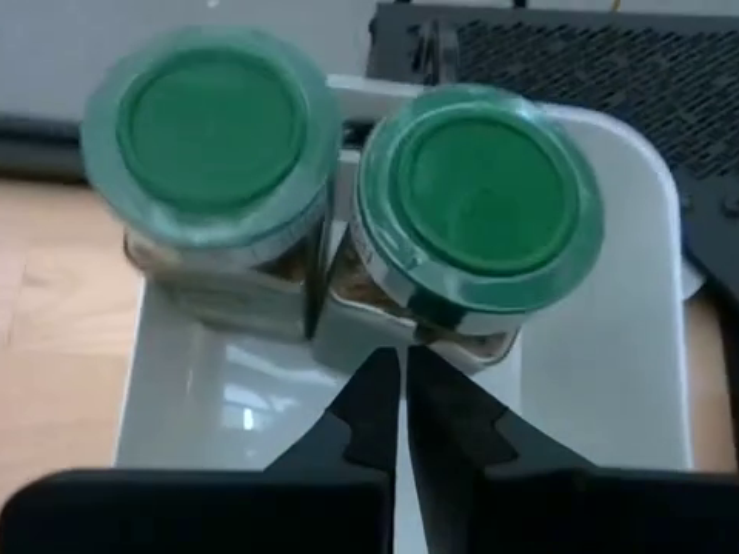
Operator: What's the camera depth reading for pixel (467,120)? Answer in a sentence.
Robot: Relative to the camera, pixel (467,120) sits at a depth of 9.3 centimetres.
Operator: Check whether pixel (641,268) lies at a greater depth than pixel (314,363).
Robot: Nope
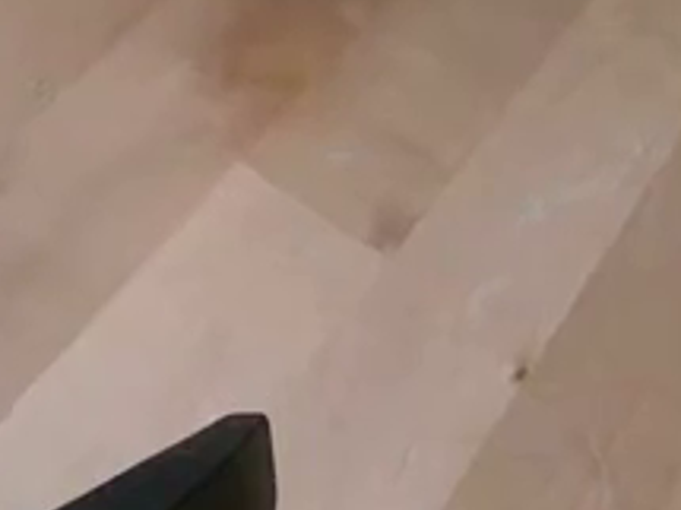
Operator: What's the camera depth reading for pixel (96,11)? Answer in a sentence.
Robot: Relative to the camera, pixel (96,11) sits at a depth of 28.8 centimetres.
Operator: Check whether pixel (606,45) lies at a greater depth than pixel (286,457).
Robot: Yep
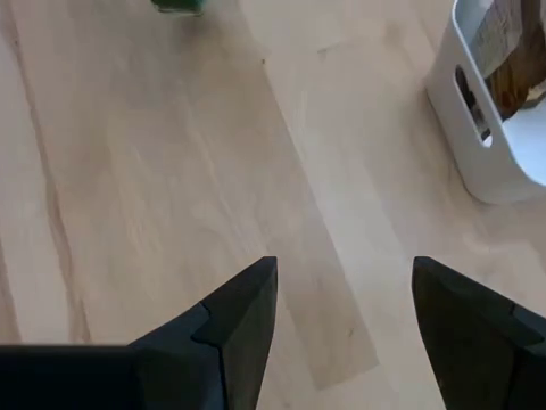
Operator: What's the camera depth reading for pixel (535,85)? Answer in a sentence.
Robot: Relative to the camera, pixel (535,85) sits at a depth of 16.8 centimetres.
